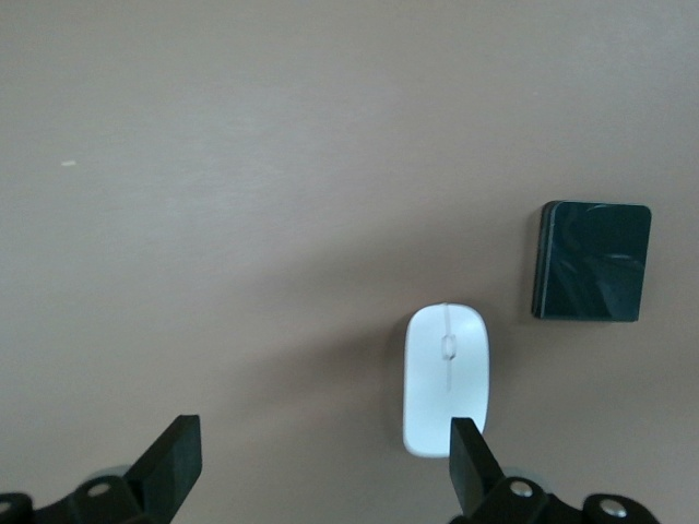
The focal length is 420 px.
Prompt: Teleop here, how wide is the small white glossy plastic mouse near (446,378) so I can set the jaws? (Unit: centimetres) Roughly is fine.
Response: 6 centimetres.

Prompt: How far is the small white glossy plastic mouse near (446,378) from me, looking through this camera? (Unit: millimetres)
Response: 288 millimetres.

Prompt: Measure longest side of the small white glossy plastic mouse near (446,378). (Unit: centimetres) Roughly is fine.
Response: 11 centimetres.

